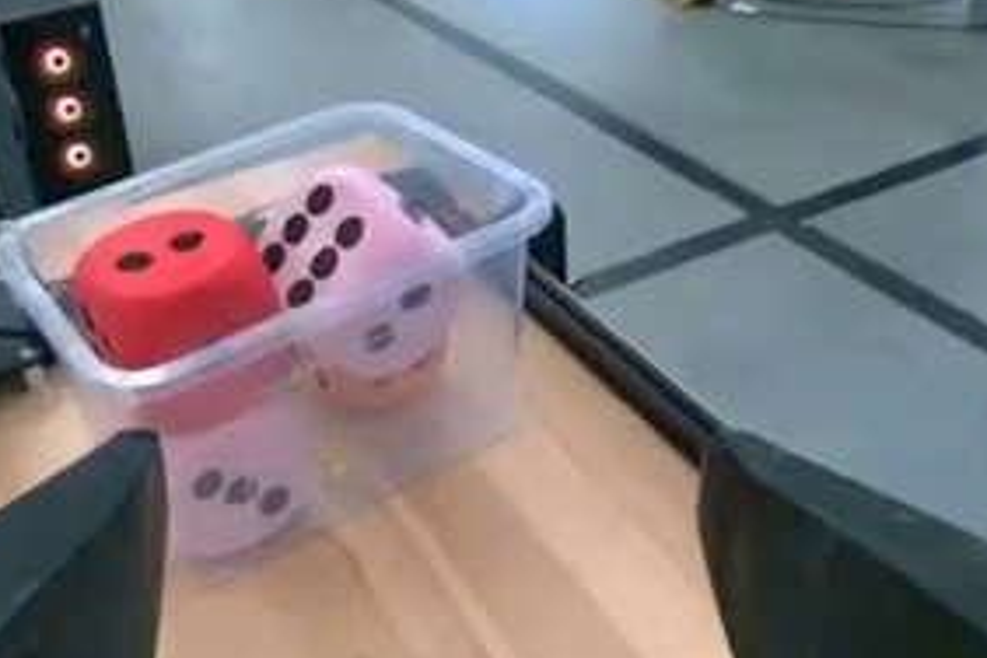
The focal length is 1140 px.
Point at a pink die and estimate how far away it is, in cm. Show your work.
Position in the image: (351, 236)
Edges: (320, 173), (412, 365)
Apparent span = sqrt((412 - 320)**2 + (365 - 173)**2) = 213 px
Physical span ~ 10.6 cm
Distance from the camera = focal length * physical span / apparent span = 1140 * 10.6 / 213 = 56.7 cm
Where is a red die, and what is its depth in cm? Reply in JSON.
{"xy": [173, 288], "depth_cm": 51.1}
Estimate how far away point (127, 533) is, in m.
0.088
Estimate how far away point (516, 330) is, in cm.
60.4
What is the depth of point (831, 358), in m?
2.025
